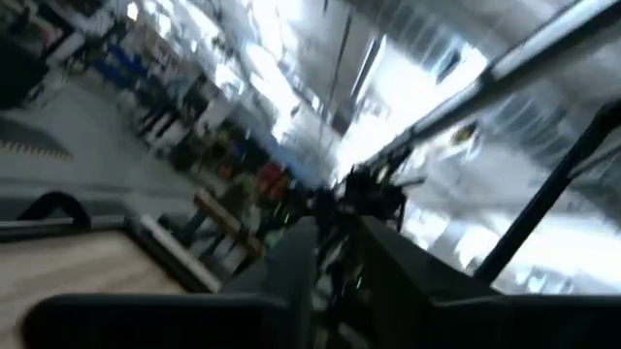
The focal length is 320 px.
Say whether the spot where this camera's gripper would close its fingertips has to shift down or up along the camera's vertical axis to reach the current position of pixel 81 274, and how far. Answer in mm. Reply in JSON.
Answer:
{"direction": "down", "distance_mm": 145}

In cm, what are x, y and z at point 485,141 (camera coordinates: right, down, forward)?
(168.1, -35.0, 303.2)

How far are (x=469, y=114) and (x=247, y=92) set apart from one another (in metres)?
3.95

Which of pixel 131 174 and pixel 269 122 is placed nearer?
pixel 131 174

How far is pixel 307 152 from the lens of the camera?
513.4 cm

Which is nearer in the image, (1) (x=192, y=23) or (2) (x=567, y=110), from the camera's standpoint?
(2) (x=567, y=110)

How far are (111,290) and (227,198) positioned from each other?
1517 mm

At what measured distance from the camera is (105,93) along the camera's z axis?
16.215 feet

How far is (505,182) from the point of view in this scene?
321.3 cm

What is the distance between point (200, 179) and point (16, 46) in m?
3.05

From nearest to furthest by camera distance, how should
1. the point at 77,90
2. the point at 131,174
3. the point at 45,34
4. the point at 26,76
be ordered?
the point at 26,76, the point at 45,34, the point at 131,174, the point at 77,90

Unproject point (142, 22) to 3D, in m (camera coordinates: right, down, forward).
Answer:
(-2.661, -2.414, 4.862)

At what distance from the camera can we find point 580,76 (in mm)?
1754

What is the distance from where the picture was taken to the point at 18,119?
2911 millimetres

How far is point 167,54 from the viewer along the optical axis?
5.10 meters

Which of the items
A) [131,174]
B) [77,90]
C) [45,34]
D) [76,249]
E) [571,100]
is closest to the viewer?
[76,249]

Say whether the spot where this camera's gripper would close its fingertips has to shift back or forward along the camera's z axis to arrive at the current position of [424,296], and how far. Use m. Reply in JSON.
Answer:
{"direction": "back", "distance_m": 0.050}

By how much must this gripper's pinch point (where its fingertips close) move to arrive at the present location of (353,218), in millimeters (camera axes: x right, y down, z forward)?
(60, 52, 430)

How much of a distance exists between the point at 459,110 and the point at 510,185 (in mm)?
1519

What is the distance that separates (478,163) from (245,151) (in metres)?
3.50

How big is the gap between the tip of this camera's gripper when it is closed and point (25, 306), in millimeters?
497

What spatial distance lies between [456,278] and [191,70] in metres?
5.84

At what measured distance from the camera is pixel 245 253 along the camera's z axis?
69.24 inches

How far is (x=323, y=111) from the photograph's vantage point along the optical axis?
16.484 ft

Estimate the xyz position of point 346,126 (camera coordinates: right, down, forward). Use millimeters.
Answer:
(536, -789, 4906)

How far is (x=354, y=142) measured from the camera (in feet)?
16.18

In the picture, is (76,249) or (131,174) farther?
(131,174)
